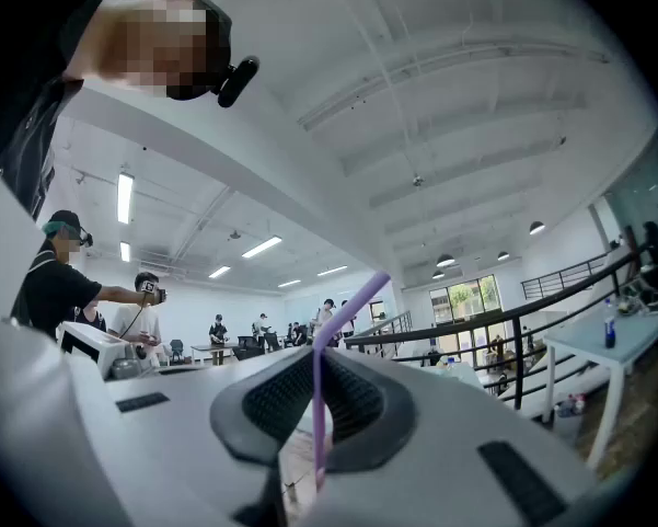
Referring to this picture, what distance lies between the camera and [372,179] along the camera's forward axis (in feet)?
10.592

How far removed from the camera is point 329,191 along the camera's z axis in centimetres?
195.2

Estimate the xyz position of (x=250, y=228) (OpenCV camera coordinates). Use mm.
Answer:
(-2050, -924, 4019)

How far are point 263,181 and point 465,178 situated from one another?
15.044 ft

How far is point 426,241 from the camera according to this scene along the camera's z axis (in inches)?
229.55

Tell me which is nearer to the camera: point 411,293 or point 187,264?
point 187,264

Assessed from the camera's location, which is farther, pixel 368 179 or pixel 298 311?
pixel 298 311

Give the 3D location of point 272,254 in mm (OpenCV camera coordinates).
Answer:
(-2055, -322, 5771)

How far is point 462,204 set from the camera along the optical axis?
4.089m

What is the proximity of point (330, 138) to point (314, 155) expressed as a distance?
66.7 centimetres

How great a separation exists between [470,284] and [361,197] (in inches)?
237.94

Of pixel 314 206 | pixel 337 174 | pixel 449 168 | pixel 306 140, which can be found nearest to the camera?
pixel 314 206

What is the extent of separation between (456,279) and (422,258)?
6.199ft

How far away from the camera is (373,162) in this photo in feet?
8.195

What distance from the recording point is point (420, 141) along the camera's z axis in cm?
212.7

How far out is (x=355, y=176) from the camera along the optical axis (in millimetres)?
2881

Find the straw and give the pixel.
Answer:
[318,405]

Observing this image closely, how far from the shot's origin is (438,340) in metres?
6.677
